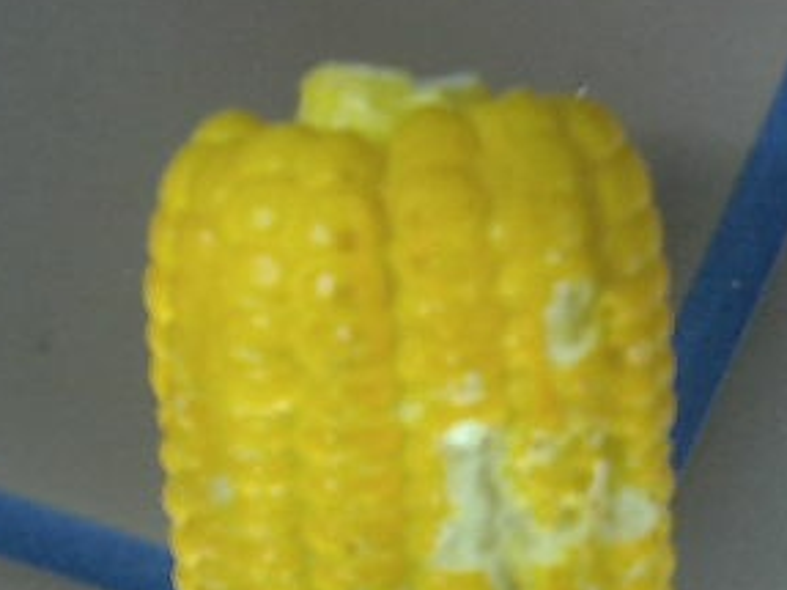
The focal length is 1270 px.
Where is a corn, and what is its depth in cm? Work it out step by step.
Location: (409, 284)
Edge pixels: (171, 518), (667, 518)
Apparent size = 667 - 171 = 496 px
Real size ≈ 4.7 cm
Distance = focal length * real size / apparent size = 1270 * 4.7 / 496 = 12.0 cm
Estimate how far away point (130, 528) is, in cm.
19.2
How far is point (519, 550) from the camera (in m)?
0.113
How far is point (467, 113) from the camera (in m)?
0.116
